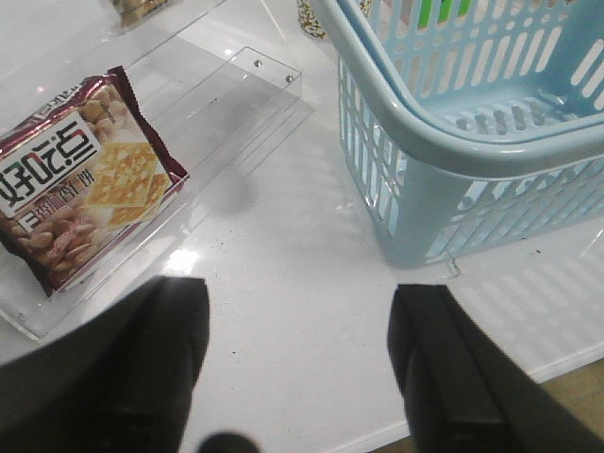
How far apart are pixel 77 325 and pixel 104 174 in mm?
122

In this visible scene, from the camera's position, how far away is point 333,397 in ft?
1.102

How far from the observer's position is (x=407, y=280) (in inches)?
15.33

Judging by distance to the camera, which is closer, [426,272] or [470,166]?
[470,166]

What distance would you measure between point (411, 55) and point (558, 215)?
19.1 centimetres

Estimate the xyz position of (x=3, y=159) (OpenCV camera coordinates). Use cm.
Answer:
(-19.5, -3.0, 30.4)

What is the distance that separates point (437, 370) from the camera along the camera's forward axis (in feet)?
0.268

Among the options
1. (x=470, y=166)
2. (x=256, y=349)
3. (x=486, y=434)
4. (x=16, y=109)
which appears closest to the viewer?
(x=486, y=434)

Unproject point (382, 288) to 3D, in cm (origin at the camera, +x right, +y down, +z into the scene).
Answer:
(6.6, 6.9, 38.6)

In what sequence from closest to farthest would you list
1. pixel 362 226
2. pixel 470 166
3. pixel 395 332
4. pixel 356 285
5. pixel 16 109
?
pixel 395 332
pixel 470 166
pixel 356 285
pixel 362 226
pixel 16 109

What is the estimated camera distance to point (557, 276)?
393 mm

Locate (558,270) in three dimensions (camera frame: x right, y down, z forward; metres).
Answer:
(0.217, 0.055, 0.397)

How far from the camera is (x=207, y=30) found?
1.958 feet

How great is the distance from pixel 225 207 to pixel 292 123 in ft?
0.417

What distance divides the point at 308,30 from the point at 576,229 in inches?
14.86

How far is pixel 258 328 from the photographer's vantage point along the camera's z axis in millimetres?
366

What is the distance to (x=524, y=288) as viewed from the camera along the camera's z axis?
387mm

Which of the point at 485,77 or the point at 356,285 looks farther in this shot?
the point at 485,77

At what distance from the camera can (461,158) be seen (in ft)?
0.759

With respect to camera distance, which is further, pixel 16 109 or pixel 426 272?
pixel 16 109

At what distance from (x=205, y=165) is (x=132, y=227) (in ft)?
0.331

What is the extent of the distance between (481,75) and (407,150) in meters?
0.288

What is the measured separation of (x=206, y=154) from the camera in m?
0.473
